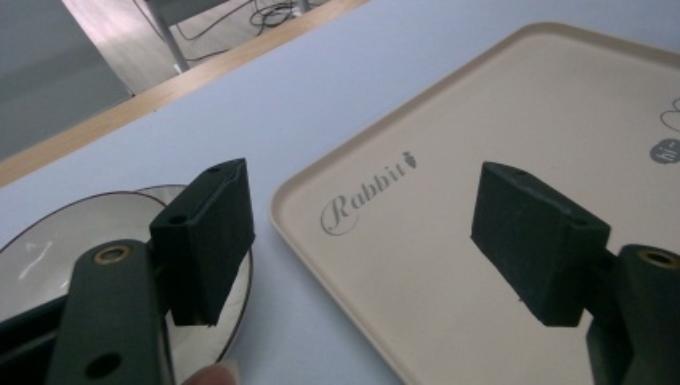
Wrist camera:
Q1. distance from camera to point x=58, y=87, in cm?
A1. It's 143.9 centimetres away.

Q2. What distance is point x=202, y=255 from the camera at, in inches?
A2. It's 3.0 inches away.

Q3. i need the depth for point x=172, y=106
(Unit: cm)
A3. I'd say 41.2 centimetres.

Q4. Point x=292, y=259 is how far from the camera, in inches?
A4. It's 10.0 inches away.

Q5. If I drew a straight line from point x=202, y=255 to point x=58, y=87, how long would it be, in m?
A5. About 1.836 metres.

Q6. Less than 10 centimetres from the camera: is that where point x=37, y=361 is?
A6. yep

